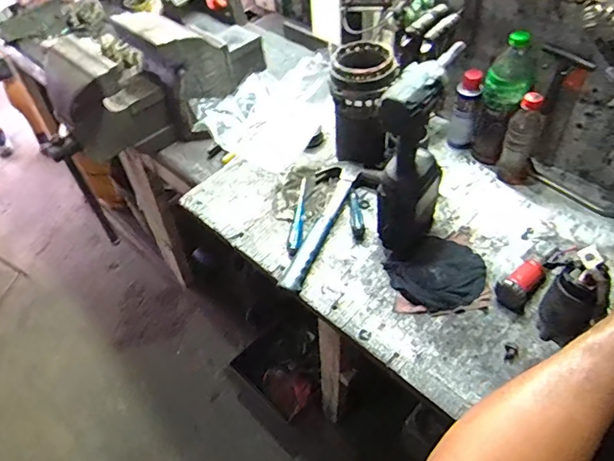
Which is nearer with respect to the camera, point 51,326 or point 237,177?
point 237,177

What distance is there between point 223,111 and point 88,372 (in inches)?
44.75

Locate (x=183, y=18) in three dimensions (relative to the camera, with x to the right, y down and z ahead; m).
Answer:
(-0.422, -0.728, 1.608)

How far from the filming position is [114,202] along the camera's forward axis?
2.073 m

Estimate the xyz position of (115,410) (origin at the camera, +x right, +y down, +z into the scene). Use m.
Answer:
(-0.654, 0.615, 1.599)

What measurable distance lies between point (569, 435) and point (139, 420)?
59.89 inches

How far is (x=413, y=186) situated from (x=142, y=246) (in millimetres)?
1563

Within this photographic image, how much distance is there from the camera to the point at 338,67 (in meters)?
0.884

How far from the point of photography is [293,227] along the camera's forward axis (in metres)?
0.916

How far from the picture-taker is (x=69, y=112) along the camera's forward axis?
3.174 feet

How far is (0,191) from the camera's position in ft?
7.418

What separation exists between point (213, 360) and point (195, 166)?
0.895 m

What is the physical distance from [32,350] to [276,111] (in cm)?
143.4

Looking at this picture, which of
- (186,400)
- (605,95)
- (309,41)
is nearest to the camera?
(605,95)

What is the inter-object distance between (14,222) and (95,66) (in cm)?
160.4

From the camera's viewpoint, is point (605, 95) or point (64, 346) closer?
point (605, 95)

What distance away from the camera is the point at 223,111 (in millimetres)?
1129

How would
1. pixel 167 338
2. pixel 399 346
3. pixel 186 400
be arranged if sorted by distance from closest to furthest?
1. pixel 399 346
2. pixel 186 400
3. pixel 167 338

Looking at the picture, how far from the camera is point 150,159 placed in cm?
121.8

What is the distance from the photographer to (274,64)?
1.436 metres

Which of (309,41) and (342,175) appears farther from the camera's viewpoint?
(309,41)

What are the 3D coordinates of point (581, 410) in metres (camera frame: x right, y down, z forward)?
(0.211, 0.138, 0.359)

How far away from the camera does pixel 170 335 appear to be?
1.801 meters
